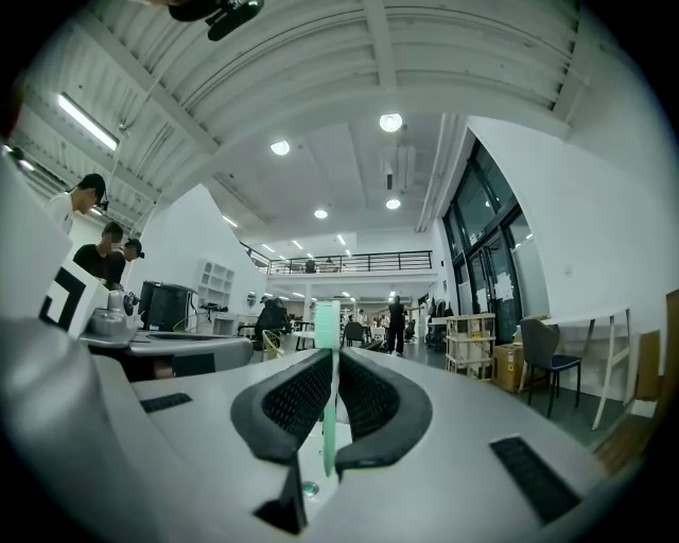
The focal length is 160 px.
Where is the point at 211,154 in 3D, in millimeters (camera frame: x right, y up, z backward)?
(-1367, 1235, -1242)

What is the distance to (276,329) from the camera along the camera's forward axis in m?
2.080

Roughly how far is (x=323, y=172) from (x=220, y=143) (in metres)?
4.164

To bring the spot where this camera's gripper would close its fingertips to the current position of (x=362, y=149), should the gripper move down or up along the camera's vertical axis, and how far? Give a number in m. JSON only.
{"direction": "up", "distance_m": 3.529}

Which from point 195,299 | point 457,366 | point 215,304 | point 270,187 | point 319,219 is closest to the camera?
point 457,366

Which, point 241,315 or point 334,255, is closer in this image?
point 241,315

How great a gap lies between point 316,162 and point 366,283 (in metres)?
4.623

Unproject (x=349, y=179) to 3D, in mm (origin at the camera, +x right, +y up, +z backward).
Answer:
(407, 3066, -5132)

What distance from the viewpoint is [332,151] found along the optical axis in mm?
4159

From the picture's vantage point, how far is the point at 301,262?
767.3cm

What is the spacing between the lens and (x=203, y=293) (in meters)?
2.951

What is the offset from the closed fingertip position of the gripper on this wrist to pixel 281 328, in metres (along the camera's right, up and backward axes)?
(-0.791, -0.804, -2.023)

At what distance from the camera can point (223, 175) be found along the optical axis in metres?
4.819

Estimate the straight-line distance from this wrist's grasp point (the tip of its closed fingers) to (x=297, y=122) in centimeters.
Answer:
157.9

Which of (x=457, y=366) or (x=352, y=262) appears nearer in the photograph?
(x=457, y=366)

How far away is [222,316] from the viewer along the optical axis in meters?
3.133

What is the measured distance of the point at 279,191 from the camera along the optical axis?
574.7 centimetres

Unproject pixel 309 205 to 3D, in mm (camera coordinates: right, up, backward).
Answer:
(-1201, 2646, -6418)

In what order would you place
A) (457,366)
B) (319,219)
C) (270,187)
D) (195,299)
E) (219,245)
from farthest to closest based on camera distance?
(319,219) → (270,187) → (219,245) → (195,299) → (457,366)

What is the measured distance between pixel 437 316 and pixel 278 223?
7.781 m

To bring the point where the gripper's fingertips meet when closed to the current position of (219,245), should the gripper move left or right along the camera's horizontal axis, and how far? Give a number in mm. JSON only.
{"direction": "left", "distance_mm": 2964}

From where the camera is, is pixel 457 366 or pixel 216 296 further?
pixel 216 296

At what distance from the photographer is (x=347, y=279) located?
20.312 ft

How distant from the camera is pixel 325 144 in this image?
156.02 inches

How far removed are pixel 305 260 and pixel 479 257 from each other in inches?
268.13

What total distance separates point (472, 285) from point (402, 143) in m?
4.251

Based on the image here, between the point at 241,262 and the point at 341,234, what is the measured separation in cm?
439.2
